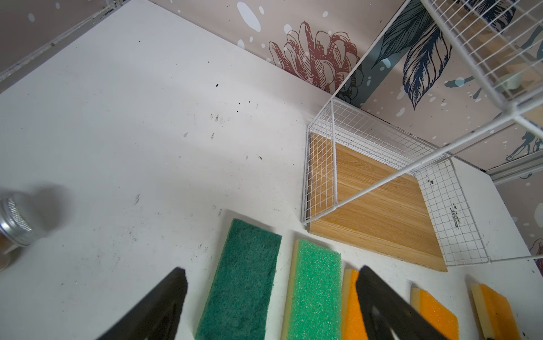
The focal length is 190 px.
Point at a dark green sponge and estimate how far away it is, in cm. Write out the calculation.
Location: (234, 313)
Endpoints: (213, 278), (270, 295)
Size in pixels = √((270 - 213)² + (295 - 278)²) = 59 px
Real size ≈ 6.7 cm
Depth = focal length · real size / size in pixels = 190 · 6.7 / 59 = 21.6 cm
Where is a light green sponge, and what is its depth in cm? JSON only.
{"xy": [312, 320], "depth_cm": 22.3}
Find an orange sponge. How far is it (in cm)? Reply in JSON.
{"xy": [436, 314], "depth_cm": 29.4}
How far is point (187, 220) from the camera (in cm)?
24.0
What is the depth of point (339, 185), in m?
0.34
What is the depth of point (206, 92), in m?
0.35
